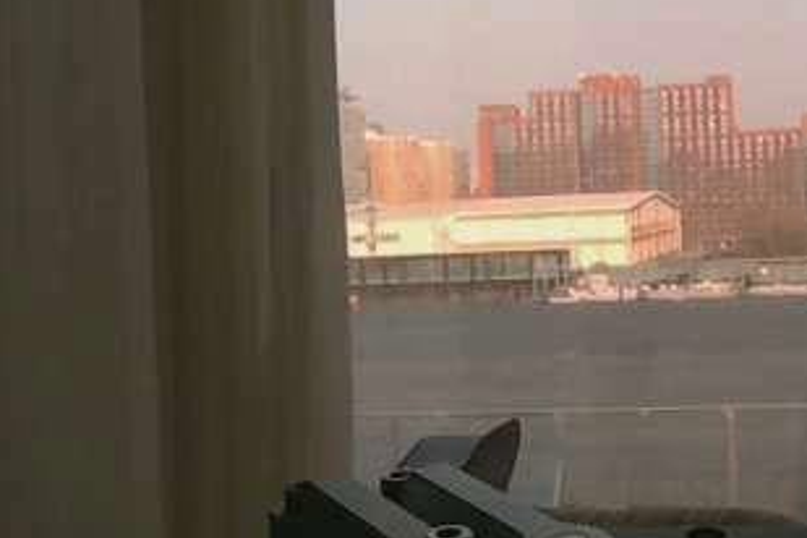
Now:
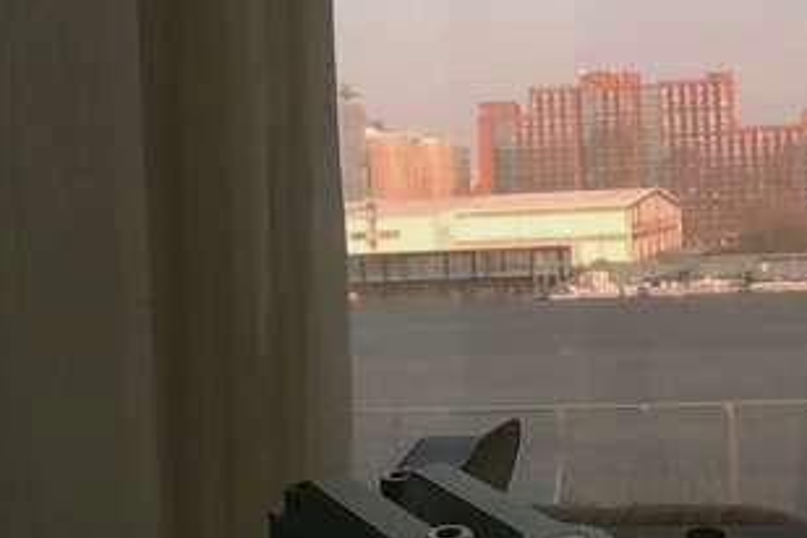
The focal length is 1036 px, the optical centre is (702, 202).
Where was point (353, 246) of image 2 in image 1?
[353, 249]
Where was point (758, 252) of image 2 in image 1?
[757, 255]
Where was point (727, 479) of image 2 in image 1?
[726, 481]
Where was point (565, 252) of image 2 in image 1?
[564, 255]
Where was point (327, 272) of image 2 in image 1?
[327, 274]
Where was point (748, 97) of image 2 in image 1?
[747, 101]
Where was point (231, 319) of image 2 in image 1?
[230, 321]
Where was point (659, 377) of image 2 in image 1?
[658, 379]
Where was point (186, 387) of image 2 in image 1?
[186, 389]
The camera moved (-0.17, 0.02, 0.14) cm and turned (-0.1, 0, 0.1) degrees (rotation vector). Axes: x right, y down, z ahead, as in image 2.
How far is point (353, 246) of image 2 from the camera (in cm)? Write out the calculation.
In image 1: (353, 249)
Lens distortion: small
Corrected for the turn = (353, 249) rotated by (0.1, 0, -0.1) degrees = (353, 248)
Parallax in y = 248 - 246 = 2 px, too small to triangulate
Depth by eye ≈ 142.0 cm
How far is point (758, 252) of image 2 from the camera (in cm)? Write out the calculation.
In image 1: (757, 255)
Lens distortion: small
Corrected for the turn = (757, 255) rotated by (0.1, 0, -0.1) degrees = (757, 253)
Parallax in x = 757 - 758 = -1 px, too small to triangulate
Depth by eye ≈ 139.3 cm
